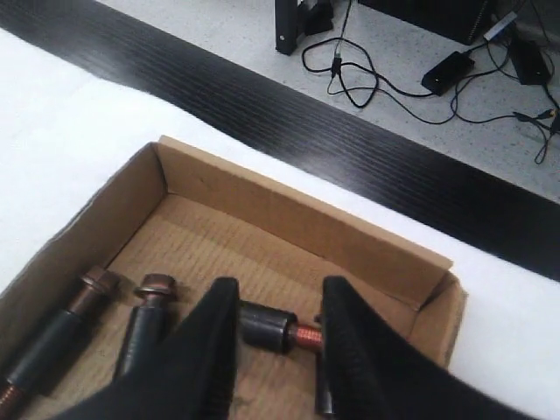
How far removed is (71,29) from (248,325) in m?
0.271

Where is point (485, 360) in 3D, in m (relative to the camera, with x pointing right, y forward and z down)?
(0.093, 0.198, 0.078)

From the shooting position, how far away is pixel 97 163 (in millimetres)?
258

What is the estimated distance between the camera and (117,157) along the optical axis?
260mm

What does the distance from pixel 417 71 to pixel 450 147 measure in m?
0.284

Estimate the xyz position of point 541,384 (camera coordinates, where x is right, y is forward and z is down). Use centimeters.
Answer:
(11.5, 19.1, 8.6)

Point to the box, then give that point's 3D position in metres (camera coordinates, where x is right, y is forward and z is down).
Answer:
(306,207), at (0.012, 0.201, 0.008)

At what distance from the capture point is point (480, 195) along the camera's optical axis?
0.247 m

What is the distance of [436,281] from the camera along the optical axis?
0.627 feet

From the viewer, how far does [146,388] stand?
0.220ft

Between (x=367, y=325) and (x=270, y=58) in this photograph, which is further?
(x=270, y=58)

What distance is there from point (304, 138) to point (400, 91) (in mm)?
1064

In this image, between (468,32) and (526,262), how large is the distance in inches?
50.30

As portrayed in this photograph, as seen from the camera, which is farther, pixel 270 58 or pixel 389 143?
pixel 270 58

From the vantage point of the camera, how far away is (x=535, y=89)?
1.258 metres

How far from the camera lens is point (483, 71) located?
4.274ft

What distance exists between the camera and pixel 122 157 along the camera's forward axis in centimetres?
26.0

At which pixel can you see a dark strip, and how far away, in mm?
[350, 149], 265 mm

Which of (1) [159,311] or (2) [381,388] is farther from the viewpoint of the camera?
(1) [159,311]
